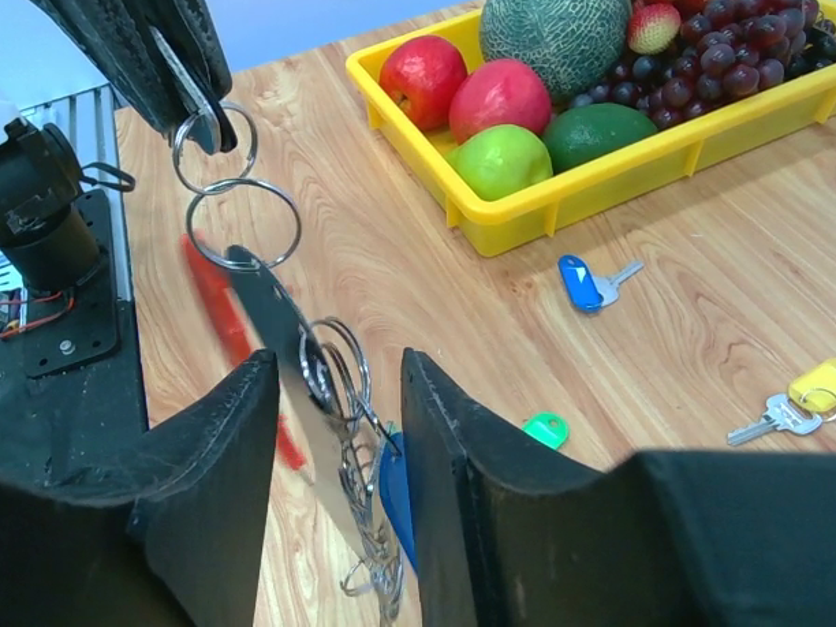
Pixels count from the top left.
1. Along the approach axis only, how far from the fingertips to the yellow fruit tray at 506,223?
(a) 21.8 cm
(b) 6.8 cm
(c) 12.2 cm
a
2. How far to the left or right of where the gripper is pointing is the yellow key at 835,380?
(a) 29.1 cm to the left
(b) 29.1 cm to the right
b
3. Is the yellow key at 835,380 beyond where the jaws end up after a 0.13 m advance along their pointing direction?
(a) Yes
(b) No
b
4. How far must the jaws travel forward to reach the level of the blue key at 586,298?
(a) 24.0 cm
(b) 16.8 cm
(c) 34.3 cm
b
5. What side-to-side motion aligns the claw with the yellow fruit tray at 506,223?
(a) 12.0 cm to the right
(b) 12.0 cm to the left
a
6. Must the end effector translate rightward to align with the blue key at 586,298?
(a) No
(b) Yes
b
